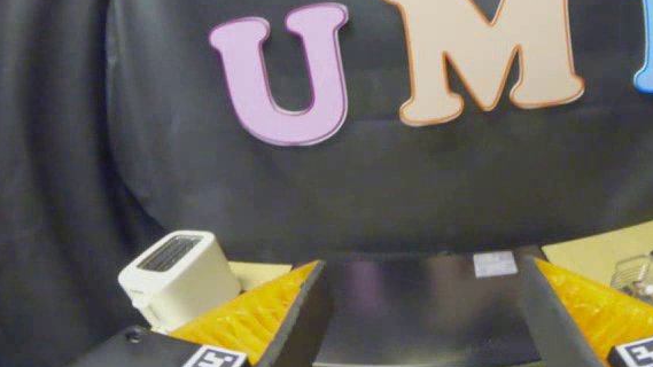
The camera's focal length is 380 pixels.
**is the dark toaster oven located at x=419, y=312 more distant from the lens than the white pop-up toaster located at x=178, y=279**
no

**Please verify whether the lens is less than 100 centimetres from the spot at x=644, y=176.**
yes

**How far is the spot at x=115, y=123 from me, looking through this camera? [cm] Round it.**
It's about 88 centimetres away.

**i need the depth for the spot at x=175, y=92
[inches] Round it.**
Somewhere near 31 inches.

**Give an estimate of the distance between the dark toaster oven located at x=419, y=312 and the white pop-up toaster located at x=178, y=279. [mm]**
Estimated: 378 millimetres.

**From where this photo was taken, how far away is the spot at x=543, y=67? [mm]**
553 millimetres.

